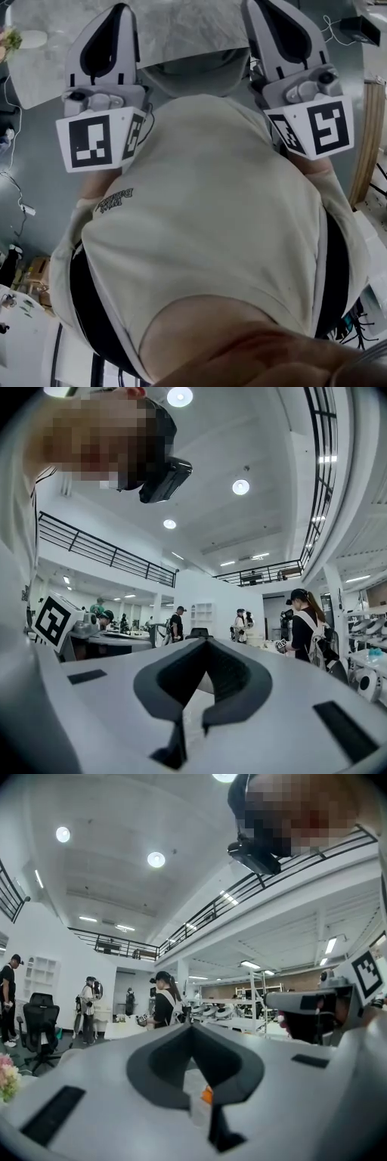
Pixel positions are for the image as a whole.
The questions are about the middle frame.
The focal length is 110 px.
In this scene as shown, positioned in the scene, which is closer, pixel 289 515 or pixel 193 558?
pixel 289 515

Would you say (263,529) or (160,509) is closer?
(160,509)

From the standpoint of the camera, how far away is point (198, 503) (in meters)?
4.260

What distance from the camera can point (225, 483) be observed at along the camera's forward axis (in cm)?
334.4

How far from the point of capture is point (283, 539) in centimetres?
536.9

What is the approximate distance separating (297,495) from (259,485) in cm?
143.9

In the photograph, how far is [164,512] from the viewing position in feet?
15.193

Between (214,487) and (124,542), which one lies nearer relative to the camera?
(214,487)

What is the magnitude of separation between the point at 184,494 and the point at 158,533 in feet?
8.236

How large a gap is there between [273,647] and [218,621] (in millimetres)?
2746

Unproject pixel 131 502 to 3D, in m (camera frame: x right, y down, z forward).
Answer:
(-2.508, -3.051, 3.780)

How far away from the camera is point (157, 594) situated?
16.624 ft

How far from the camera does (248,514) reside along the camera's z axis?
14.819 ft

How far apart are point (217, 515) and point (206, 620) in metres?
4.681

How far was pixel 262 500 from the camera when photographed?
12.006 ft

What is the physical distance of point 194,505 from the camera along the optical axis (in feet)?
14.450

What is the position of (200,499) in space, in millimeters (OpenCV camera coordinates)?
(190, -3314, 4105)
